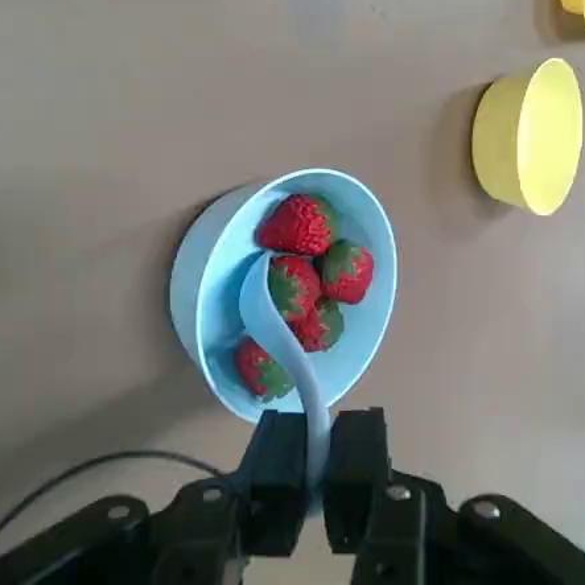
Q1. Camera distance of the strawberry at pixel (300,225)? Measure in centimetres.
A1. 24.0cm

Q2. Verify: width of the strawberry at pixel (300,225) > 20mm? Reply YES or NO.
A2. YES

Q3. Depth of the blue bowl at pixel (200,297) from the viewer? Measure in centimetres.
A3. 19.2cm

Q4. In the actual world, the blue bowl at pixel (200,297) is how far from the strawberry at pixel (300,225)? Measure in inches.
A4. 2.6in

